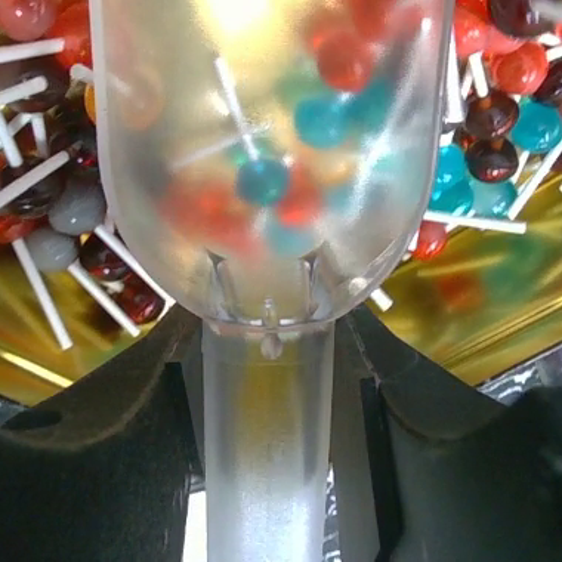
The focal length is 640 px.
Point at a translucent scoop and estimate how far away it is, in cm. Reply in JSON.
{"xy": [271, 74], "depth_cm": 11.6}
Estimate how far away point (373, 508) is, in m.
0.08
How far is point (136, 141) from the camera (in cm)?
11.8
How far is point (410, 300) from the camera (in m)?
0.20
